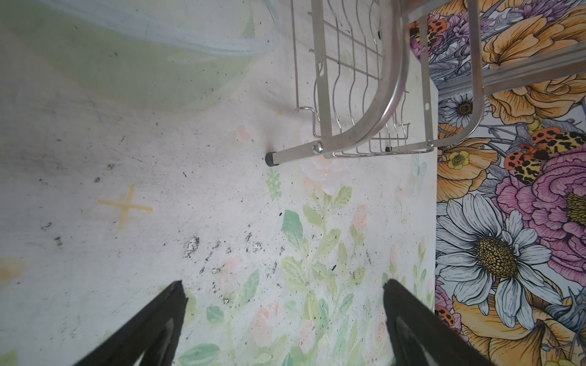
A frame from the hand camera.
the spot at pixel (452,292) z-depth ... 26 in
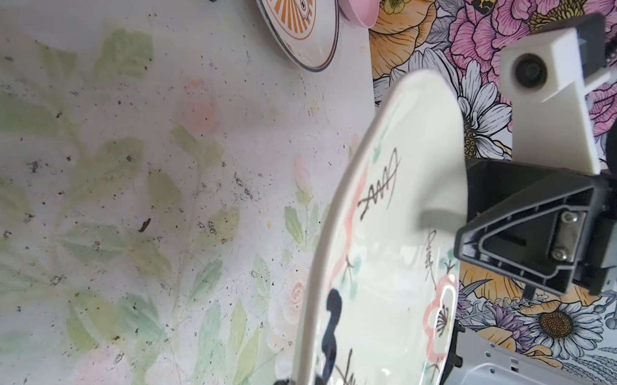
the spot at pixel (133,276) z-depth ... 8 in
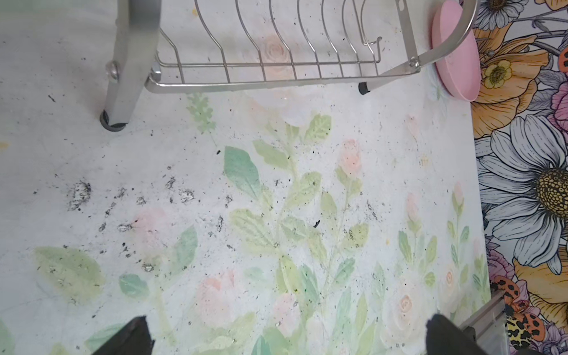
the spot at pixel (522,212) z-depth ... 25 in
